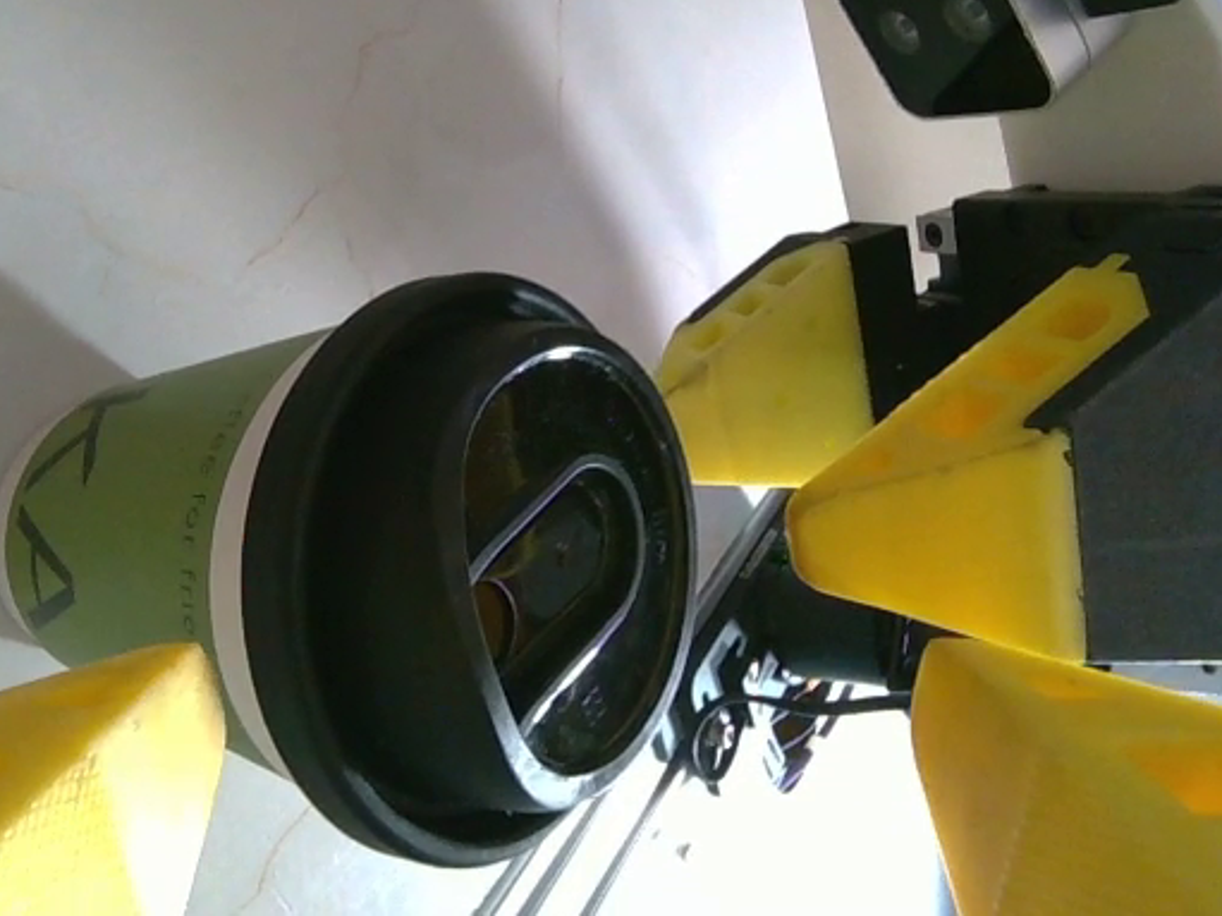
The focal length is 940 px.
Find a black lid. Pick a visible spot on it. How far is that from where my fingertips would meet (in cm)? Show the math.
Where the fingertips would meet: pixel (564, 690), depth ≈ 9.4 cm
Black lid: pixel (469, 532), depth ≈ 12.6 cm
Ahead = object depth − fingertip depth = 12.6 − 9.4 = 3.2 cm
Right of the fingertips ≈ -1.2 cm
Down from the fingertips ≈ -0.9 cm
Distance = √(ahead² + right² + down²) = √(3.2² + (-1.2)² + (-0.9)²) = 3.5 cm
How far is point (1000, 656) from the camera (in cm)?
8.5
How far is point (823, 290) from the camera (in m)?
0.203
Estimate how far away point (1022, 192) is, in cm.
19.0
